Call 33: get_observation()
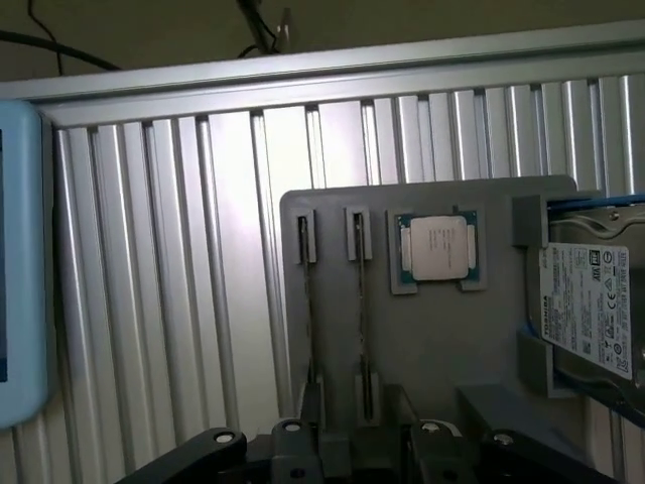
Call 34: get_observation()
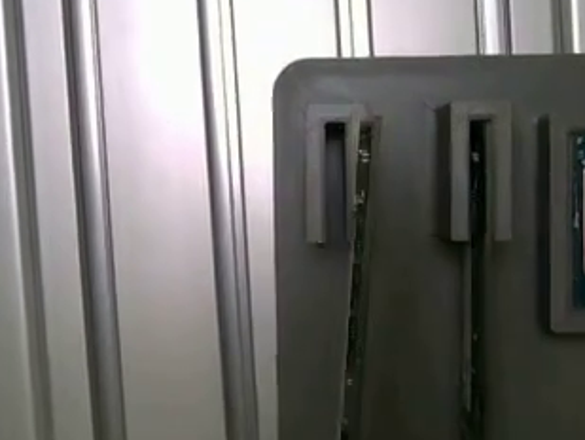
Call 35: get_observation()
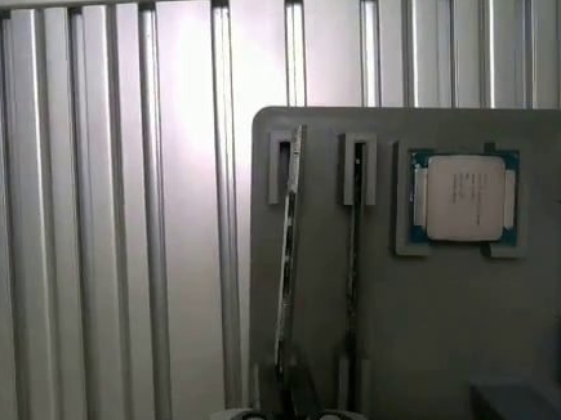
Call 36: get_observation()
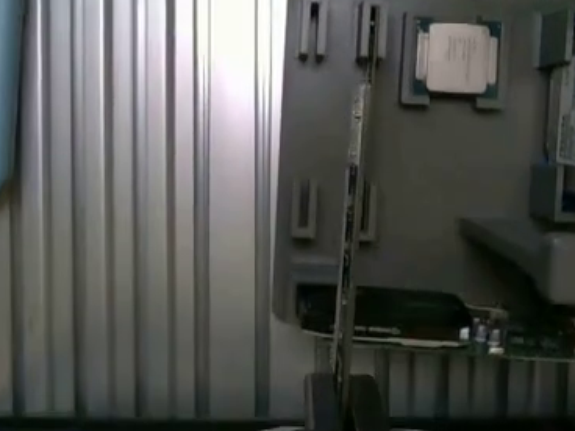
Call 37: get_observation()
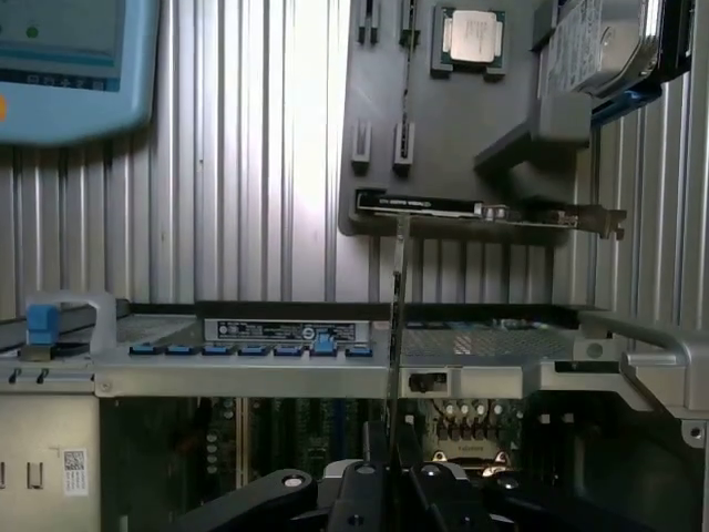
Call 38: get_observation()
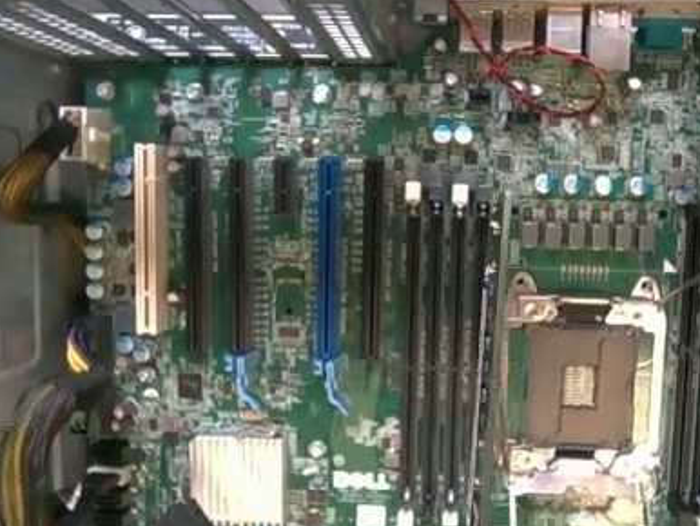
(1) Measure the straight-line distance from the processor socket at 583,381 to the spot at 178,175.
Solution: 21.1 cm
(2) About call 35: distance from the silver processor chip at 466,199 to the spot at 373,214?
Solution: 4.5 cm
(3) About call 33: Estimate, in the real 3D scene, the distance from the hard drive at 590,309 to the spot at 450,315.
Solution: 8.9 cm
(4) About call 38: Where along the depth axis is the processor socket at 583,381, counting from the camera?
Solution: 32.1 cm
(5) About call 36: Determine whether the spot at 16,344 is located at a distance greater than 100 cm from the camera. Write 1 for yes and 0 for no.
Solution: 0
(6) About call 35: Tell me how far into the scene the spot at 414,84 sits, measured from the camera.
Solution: 27.1 cm
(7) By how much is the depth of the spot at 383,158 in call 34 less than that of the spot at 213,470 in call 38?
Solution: 13.6 cm
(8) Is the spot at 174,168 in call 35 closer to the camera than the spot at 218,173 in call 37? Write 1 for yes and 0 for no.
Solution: 1
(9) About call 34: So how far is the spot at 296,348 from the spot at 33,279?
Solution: 8.2 cm
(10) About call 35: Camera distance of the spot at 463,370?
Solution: 27.3 cm
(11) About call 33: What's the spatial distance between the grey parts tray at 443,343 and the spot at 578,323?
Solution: 8.8 cm
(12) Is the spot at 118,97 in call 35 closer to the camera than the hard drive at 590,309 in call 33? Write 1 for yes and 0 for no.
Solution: 0
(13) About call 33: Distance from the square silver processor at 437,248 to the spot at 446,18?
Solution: 110.0 cm
